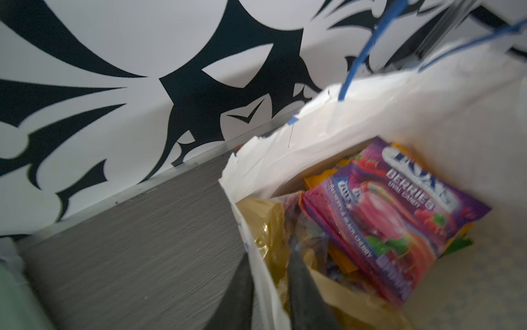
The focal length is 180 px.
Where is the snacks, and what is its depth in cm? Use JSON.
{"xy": [371, 228], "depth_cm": 19.2}
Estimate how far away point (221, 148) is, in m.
0.416
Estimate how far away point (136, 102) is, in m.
0.251
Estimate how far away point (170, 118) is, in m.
0.298
